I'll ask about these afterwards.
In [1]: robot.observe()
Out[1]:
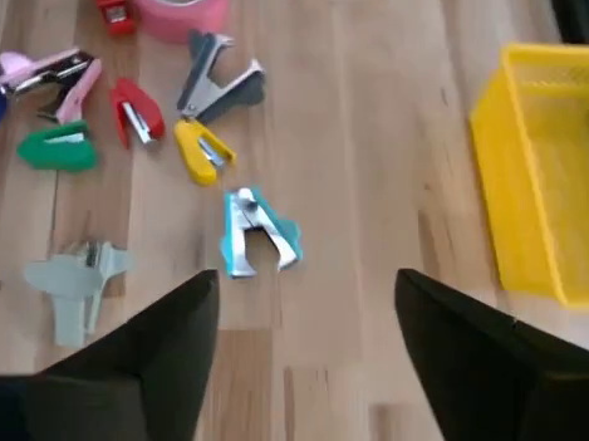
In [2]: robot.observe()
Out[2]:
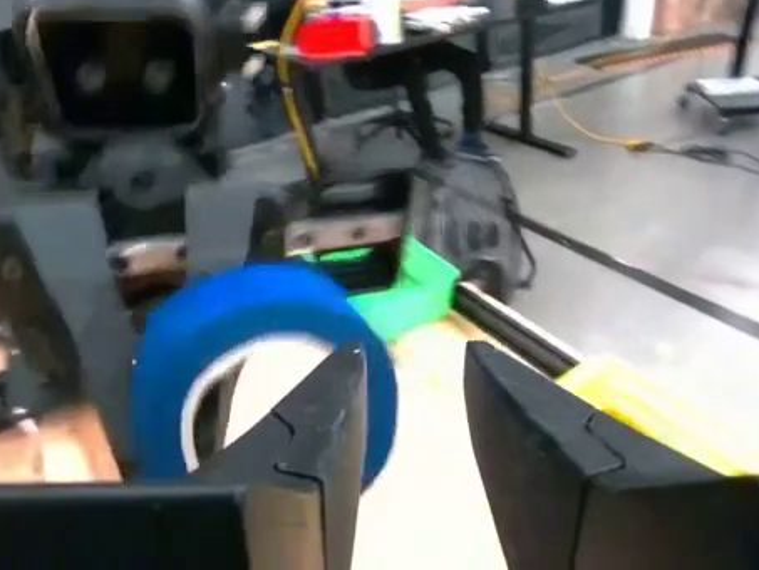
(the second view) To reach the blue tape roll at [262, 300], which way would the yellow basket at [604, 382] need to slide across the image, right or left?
Left
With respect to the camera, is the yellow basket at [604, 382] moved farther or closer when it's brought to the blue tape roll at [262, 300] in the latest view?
Closer
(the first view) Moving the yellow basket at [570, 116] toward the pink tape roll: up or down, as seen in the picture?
Up
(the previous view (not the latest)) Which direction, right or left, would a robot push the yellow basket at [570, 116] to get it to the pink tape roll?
Left
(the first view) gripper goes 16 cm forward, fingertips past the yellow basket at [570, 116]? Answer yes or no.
No
